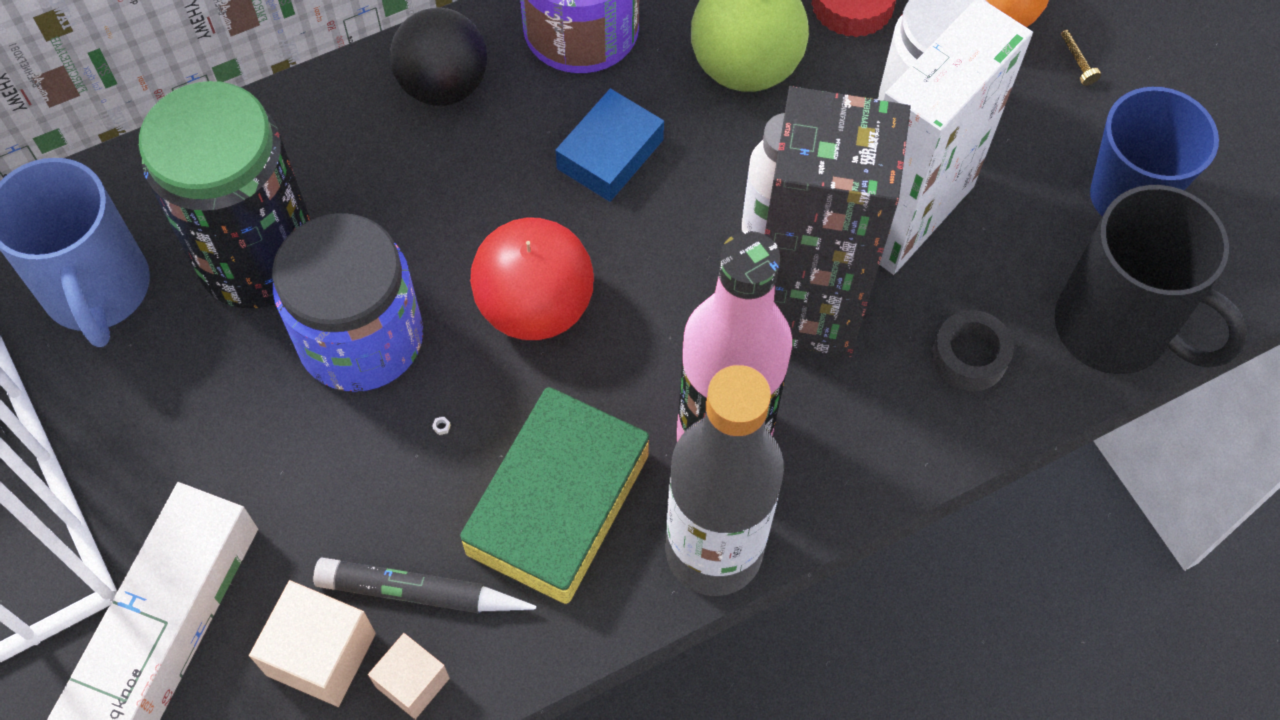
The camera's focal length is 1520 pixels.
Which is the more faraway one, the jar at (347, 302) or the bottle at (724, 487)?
The jar
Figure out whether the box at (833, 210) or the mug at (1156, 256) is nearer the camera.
The box
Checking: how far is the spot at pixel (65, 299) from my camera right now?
95.7 cm
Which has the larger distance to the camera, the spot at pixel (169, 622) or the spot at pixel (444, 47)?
The spot at pixel (444, 47)
